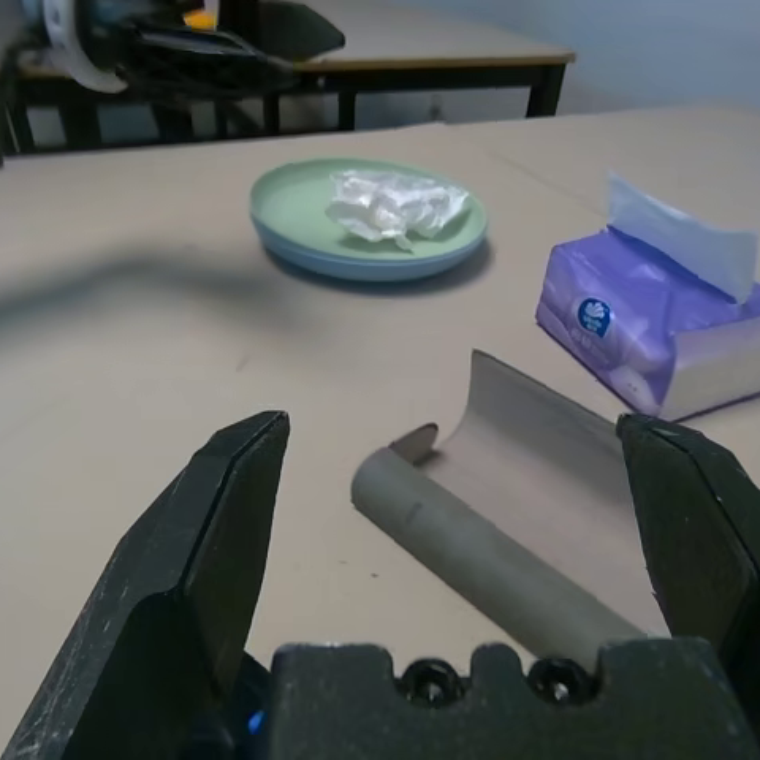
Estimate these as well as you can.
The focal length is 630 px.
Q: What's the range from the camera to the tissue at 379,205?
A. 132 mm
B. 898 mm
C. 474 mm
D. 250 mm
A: C
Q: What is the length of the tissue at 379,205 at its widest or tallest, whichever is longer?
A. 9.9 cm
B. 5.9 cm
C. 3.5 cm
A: A
